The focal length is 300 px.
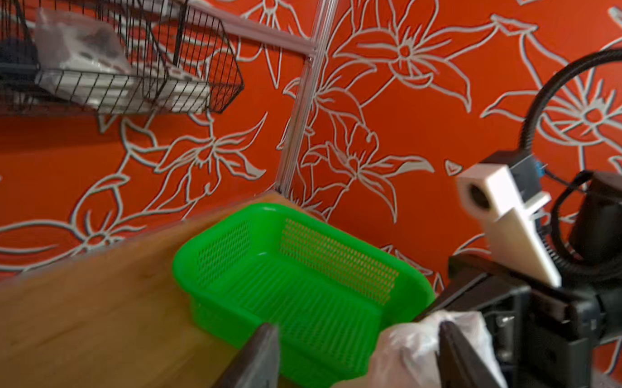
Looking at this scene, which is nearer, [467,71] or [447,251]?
[467,71]

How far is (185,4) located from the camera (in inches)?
18.48

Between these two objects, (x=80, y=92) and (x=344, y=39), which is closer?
(x=80, y=92)

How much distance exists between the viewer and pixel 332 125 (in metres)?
0.823

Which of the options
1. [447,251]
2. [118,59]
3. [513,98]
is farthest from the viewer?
[447,251]

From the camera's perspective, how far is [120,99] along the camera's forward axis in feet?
1.179

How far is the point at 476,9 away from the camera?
56.2 centimetres

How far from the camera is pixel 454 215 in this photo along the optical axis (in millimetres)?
688

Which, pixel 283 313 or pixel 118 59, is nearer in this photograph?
pixel 118 59

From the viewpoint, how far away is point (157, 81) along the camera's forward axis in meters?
0.369

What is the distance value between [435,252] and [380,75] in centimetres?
43.5

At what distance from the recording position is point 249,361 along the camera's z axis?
8.2 centimetres

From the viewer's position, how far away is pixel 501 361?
182 millimetres

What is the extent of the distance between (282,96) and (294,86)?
4.8 cm

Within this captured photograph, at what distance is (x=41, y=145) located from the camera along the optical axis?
466 mm

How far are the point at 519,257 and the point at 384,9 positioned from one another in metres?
0.658

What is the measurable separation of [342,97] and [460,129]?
311mm

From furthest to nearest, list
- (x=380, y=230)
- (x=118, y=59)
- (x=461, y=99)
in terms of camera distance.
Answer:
(x=380, y=230) > (x=461, y=99) > (x=118, y=59)

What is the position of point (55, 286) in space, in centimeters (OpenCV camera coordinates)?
(-34.8, 11.7, 50.1)

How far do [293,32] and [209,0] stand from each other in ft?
0.758

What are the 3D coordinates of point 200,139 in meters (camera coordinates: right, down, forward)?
(-0.219, -0.109, 0.660)

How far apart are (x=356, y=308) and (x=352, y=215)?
30.6cm

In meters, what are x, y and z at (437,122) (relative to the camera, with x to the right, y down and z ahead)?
(0.297, -0.157, 0.662)
